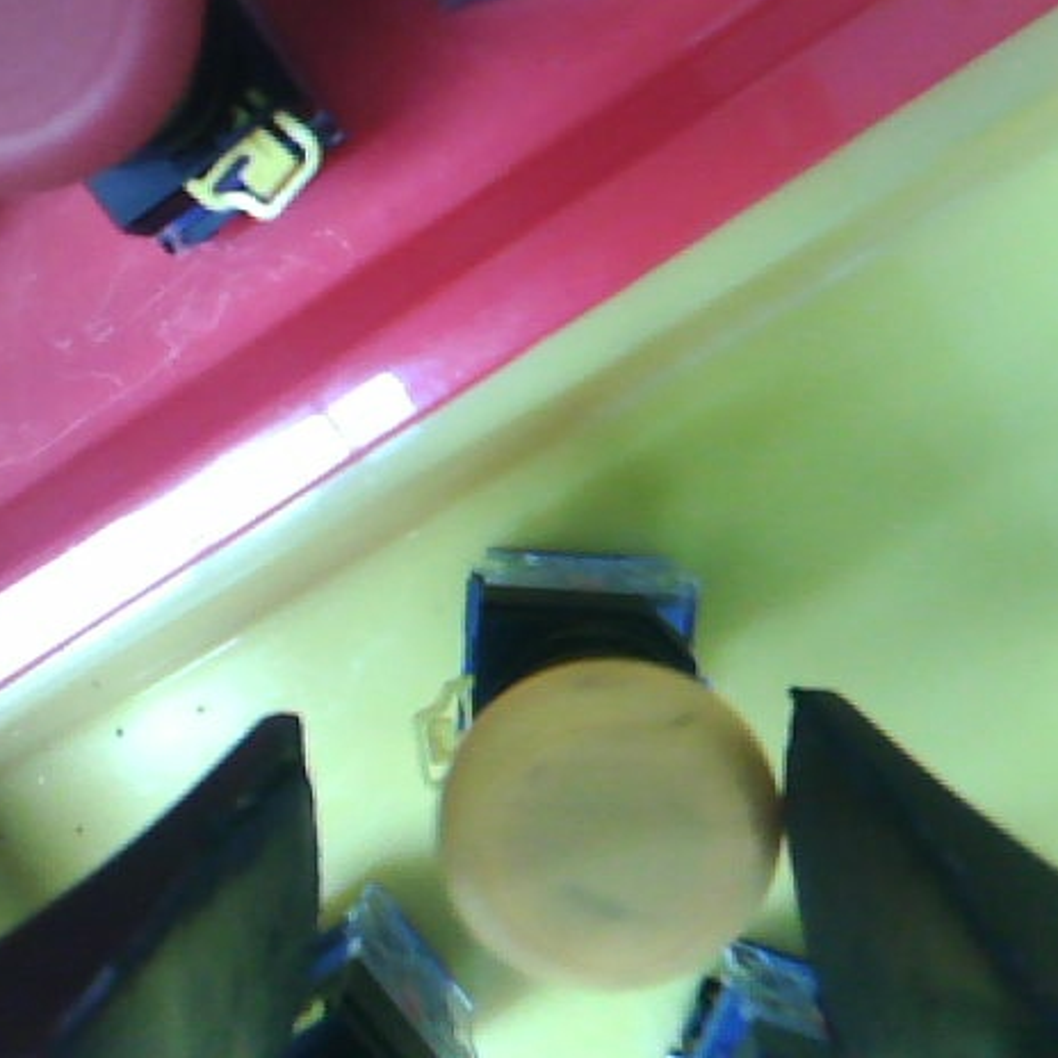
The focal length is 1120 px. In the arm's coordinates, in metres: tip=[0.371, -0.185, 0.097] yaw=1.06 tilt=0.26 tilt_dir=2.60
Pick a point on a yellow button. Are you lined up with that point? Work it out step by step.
Yellow button: pixel (609, 822)
Where the gripper would land: (568, 773)
Error right in the image: about 0.004 m
Error up in the image: about -0.006 m
Image right, in the arm's axes = (cos(yaw), sin(yaw)) = (cos(1.06), sin(1.06)) = (0.489, 0.872)
Image up, in the arm's axes = (-sin(yaw), cos(yaw)) = (-0.872, 0.489)
Move = error right * image right + error up * image up = 0.004 * (0.489, 0.872) + (-0.006) * (-0.872, 0.489) = (0.007, 0.001) m
New position = tip + move = (0.371, -0.185) + (0.007, 0.001) = (0.378, -0.184) m
Length of the move = sqrt(0.007^2 + 0.001^2) = 0.007 m
Lined up (within 0.02 m)? 0.007 < 0.02, so yes
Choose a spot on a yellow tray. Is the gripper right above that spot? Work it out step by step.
Yellow tray: pixel (1004, 418)
Where the gripper would land: (568, 773)
Error right in the image: about 0.077 m
Error up in the image: about 0.034 m
Image right, in the arm's axes = (cos(yaw), sin(yaw)) = (cos(1.06), sin(1.06)) = (0.489, 0.872)
Image up, in the arm's axes = (-sin(yaw), cos(yaw)) = (-0.872, 0.489)
Move = error right * image right + error up * image up = 0.077 * (0.489, 0.872) + 0.034 * (-0.872, 0.489) = (0.008, 0.084) m
New position = tip + move = (0.371, -0.185) + (0.008, 0.084) = (0.379, -0.101) m
Length of the move = sqrt(0.008^2 + 0.084^2) = 0.084 m
Lined up (within 0.02 m)? 0.084 >= 0.02, so no
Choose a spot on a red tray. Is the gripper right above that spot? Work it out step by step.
Red tray: pixel (274, 372)
Where the gripper would land: (568, 773)
Error right in the image: about -0.042 m
Error up in the image: about 0.044 m
Image right, in the arm's axes = (cos(yaw), sin(yaw)) = (cos(1.06), sin(1.06)) = (0.489, 0.872)
Image up, in the arm's axes = (-sin(yaw), cos(yaw)) = (-0.872, 0.489)
Move = error right * image right + error up * image up = -0.042 * (0.489, 0.872) + 0.044 * (-0.872, 0.489) = (-0.059, -0.015) m
New position = tip + move = (0.371, -0.185) + (-0.059, -0.015) = (0.312, -0.200) m
Length of the move = sqrt((-0.059)^2 + (-0.015)^2) = 0.061 m
Lined up (within 0.02 m)? 0.061 >= 0.02, so no
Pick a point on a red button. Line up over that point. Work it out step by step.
Red button: pixel (3, 55)
Where the gripper would land: (568, 773)
Error right in the image: about -0.050 m
Error up in the image: about 0.074 m
Image right, in the arm's axes = (cos(yaw), sin(yaw)) = (cos(1.06), sin(1.06)) = (0.489, 0.872)
Image up, in the arm's axes = (-sin(yaw), cos(yaw)) = (-0.872, 0.489)
Move = error right * image right + error up * image up = -0.050 * (0.489, 0.872) + 0.074 * (-0.872, 0.489) = (-0.089, -0.007) m
New position = tip + move = (0.371, -0.185) + (-0.089, -0.007) = (0.282, -0.192) m
Length of the move = sqrt((-0.089)^2 + (-0.007)^2) = 0.089 m
Lined up before moving (within 0.02 m)? 0.089 >= 0.02, so no
